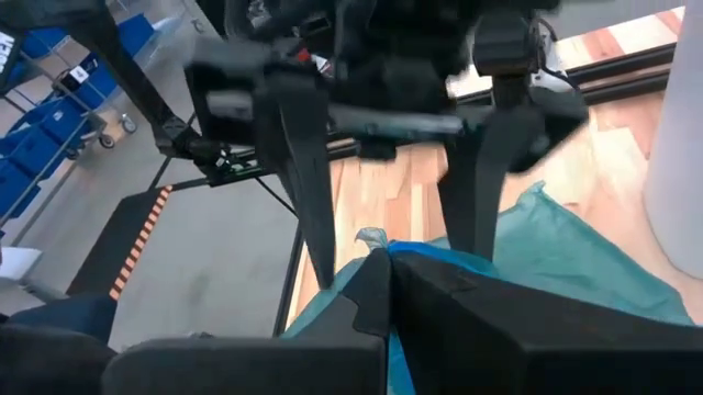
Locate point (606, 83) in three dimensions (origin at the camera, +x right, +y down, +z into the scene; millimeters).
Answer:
(387, -177, 534)

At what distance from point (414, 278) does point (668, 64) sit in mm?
662

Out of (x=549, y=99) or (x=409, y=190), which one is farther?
(x=409, y=190)

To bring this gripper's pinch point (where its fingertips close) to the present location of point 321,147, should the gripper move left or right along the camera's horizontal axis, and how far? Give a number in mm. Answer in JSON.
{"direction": "left", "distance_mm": 23}

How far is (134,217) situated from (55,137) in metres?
1.31

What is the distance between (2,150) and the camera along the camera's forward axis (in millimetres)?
2738

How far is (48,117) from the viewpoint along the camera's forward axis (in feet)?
9.47

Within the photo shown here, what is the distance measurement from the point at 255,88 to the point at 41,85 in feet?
12.79

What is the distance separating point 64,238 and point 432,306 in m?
3.30

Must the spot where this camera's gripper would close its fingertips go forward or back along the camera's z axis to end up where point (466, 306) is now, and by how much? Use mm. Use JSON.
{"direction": "back", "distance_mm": 52}

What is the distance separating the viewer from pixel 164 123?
671mm

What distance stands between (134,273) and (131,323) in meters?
0.34

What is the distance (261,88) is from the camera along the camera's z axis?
0.458 ft

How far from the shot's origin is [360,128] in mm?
171

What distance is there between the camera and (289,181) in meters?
0.17

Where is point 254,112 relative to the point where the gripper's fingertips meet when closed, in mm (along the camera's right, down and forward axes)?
(-51, -55, 38)

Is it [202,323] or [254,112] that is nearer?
[254,112]

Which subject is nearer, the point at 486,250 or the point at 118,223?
the point at 486,250

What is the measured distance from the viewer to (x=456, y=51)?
0.532 ft

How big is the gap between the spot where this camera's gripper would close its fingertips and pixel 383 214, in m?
0.46

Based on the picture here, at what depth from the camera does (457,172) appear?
0.17 meters

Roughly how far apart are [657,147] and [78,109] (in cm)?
396.5

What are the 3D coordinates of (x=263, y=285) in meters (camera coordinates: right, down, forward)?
(-0.405, 0.389, 1.614)

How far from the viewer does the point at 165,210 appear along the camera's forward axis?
2.33 meters

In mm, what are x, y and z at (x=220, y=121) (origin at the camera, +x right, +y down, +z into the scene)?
(-62, -37, 167)

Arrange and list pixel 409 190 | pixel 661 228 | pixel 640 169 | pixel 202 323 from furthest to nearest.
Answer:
pixel 202 323, pixel 409 190, pixel 640 169, pixel 661 228

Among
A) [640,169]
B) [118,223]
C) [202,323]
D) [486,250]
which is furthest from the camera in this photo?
[118,223]
